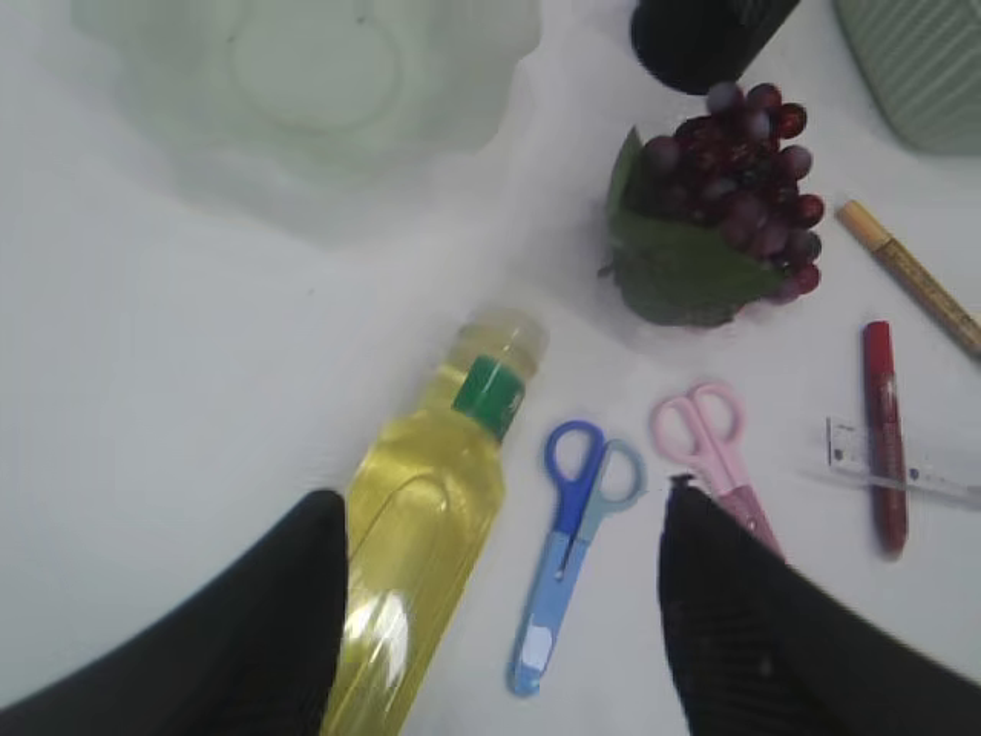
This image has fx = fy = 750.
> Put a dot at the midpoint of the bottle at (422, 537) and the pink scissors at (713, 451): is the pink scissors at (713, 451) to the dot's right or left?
right
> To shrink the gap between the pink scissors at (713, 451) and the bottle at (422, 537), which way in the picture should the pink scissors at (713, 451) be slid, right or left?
left
